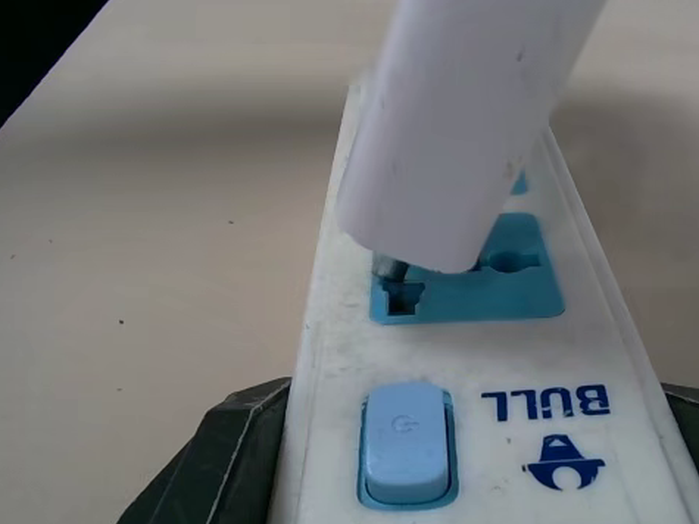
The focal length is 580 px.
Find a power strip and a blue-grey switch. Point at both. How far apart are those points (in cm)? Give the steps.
Power strip: pixel (580, 517), depth ~ 6.8 cm
Blue-grey switch: pixel (406, 418), depth ~ 7.6 cm
Gap across the image ~ 2.3 cm
Depth gap = 7.6 - 6.8 = 0.8 cm
Straight-line distance = sqrt(gap across the image**2 + depth gap**2) = sqrt(2.3**2 + 0.8**2) = 2.4 cm
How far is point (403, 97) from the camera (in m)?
0.069
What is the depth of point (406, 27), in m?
0.067
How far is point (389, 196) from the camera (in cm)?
7.8
